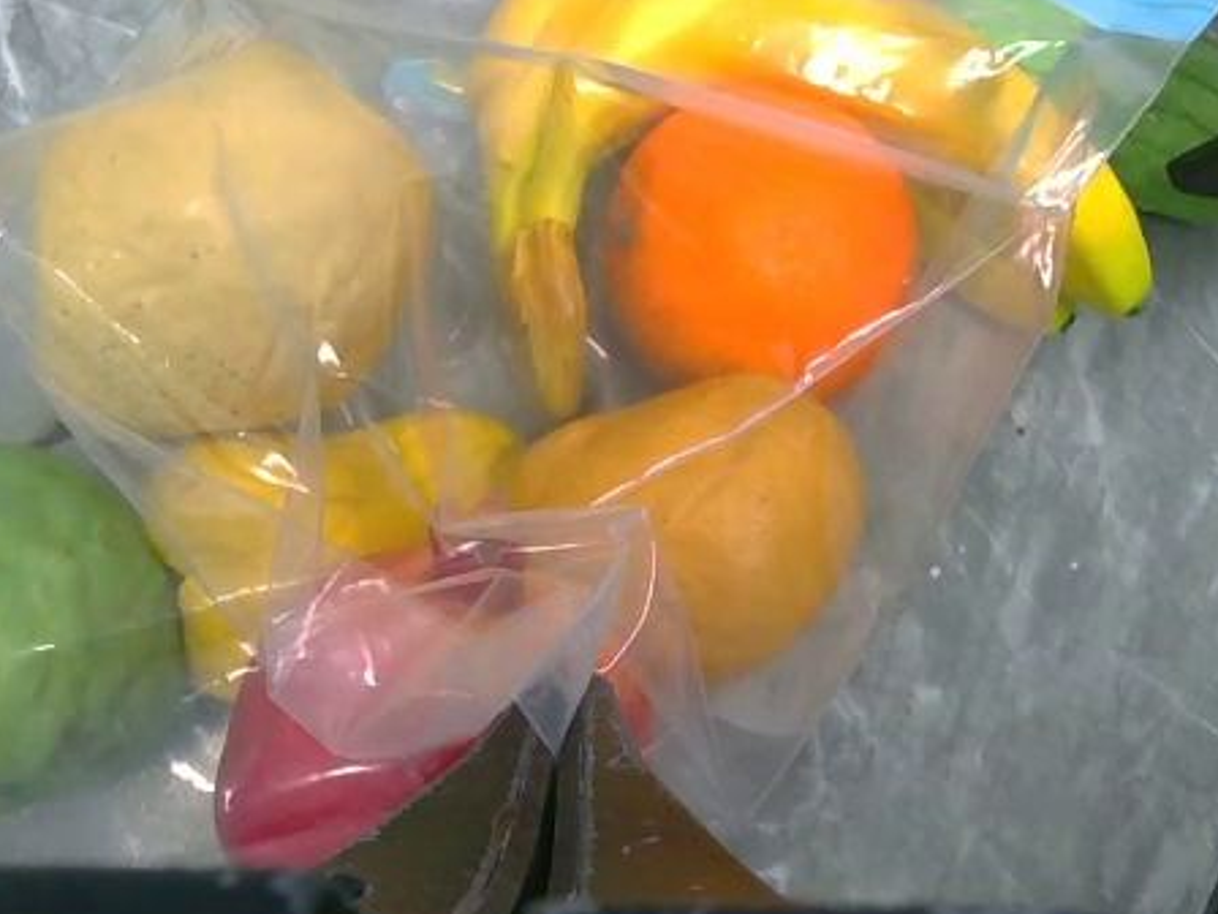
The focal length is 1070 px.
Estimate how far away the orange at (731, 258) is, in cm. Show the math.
Actual span ≈ 7.2 cm
Edges: (607, 225), (904, 304)
Apparent span = √((904 - 607)² + (304 - 225)²) = 307 px
Depth = focal length × actual span / apparent span = 1070 × 7.2 / 307 = 25.1 cm
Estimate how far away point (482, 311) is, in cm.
25.9
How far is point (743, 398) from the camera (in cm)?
21.5
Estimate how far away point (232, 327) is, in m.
0.204
